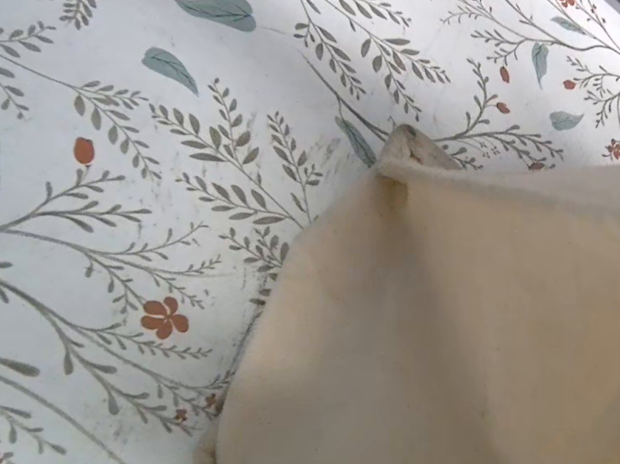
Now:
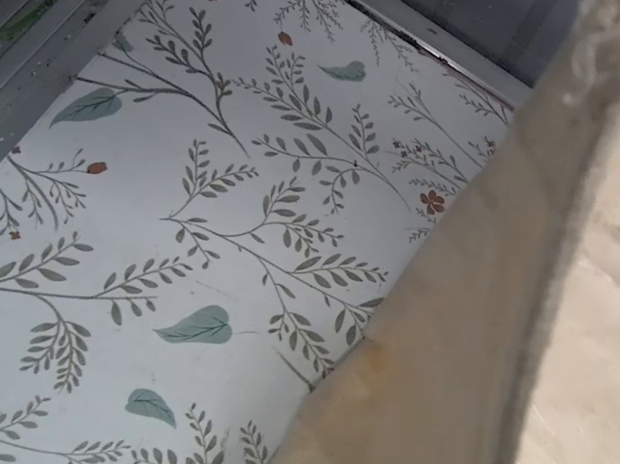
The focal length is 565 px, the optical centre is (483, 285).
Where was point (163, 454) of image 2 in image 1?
[184, 116]
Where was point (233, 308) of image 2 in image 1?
[256, 3]
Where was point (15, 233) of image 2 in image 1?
out of view
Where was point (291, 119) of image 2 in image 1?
out of view
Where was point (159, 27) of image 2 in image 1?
out of view
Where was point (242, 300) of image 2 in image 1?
out of view
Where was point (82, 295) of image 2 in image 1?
out of view
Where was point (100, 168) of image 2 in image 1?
out of view
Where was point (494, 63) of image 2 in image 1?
out of view
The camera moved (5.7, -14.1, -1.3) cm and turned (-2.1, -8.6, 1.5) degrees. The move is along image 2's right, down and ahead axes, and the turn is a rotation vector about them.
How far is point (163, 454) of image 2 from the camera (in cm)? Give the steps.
Match in image 1: (184, 116)
Lens distortion: small, but non-square pixels can throw off triangulation
Estimated depth ≈ 25.4 cm
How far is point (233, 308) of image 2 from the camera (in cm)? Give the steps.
Match in image 1: (256, 3)
Lens distortion: small, but non-square pixels can throw off triangulation
Estimated depth ≈ 28.3 cm
